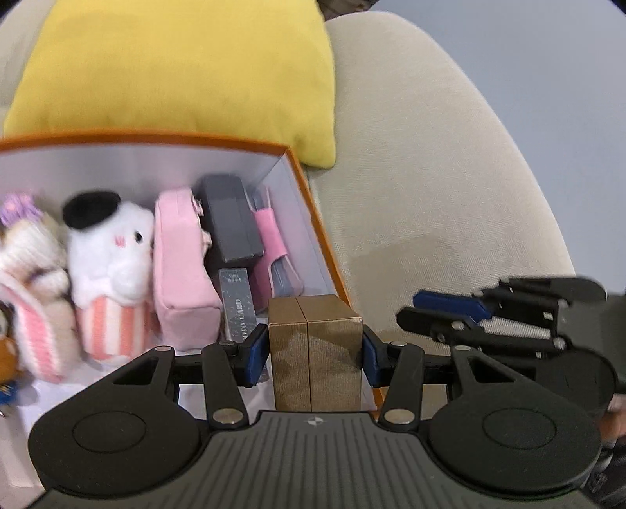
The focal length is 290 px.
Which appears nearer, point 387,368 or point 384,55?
point 387,368

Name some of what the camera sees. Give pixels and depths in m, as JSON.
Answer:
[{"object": "orange storage box", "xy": [313, 219], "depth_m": 0.200}, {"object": "silver card pack", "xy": [239, 305], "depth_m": 0.174}, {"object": "sofa", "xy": [430, 196], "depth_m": 0.325}, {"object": "gold box", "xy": [315, 349], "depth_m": 0.119}]

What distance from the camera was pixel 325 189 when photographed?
1.341ft

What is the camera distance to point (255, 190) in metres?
0.23

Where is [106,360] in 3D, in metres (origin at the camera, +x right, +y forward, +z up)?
(-0.129, 0.135, -0.060)

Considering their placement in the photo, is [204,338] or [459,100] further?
[459,100]

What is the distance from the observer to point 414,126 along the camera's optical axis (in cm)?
33.9

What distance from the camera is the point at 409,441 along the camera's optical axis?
0.05 metres

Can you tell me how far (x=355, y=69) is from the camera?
15.22 inches

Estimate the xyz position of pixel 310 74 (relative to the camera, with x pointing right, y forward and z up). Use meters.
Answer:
(-0.010, 0.300, 0.224)

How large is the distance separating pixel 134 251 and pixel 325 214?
0.29m

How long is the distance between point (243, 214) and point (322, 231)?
0.06 metres

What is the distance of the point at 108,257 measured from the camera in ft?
0.44

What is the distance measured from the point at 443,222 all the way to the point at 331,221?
15.2 cm

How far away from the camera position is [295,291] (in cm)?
21.6

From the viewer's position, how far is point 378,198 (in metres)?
0.36

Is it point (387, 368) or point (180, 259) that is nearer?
point (387, 368)

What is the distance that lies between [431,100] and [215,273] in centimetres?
34.6
